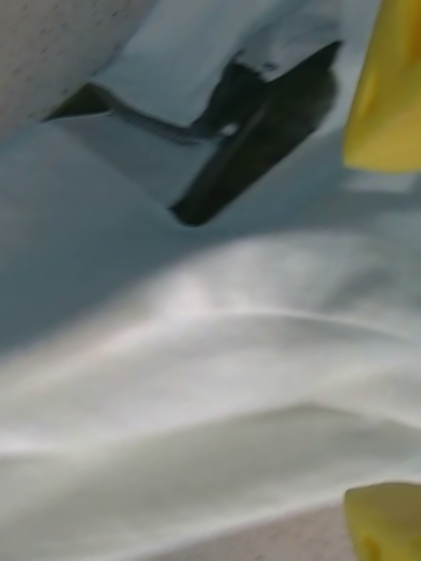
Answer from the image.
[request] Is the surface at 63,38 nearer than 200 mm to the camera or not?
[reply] No.
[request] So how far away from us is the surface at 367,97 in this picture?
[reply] Around 85 mm.
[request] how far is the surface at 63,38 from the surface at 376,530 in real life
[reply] Around 380 mm.
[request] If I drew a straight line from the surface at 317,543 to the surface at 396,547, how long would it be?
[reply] Around 275 mm.
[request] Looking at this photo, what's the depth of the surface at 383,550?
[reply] Around 75 mm.
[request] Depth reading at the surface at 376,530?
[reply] Around 77 mm.
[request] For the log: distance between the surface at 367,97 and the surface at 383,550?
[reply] Around 64 mm.
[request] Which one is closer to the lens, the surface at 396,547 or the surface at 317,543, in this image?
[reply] The surface at 396,547.
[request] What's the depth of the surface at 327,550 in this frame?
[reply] Around 314 mm.
